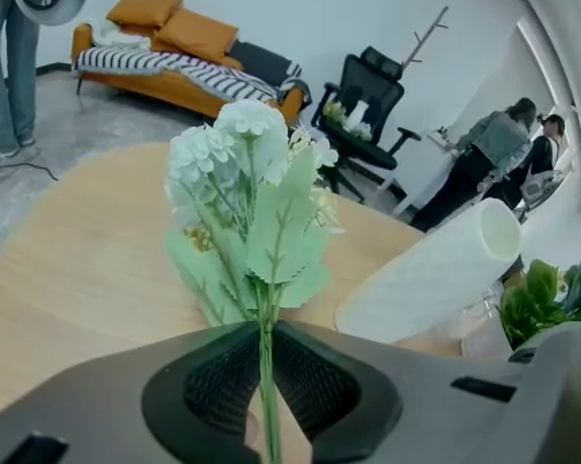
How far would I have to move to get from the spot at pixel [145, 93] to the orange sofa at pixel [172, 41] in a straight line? 473mm.
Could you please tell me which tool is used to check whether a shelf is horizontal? A spirit level
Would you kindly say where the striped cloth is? The striped cloth is draped on the orange sofa.
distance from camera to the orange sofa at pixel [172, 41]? 957mm.
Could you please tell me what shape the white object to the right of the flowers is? It is roughly cylindrical, with a round opening at one end.
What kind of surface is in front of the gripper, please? A light wooden tabletop
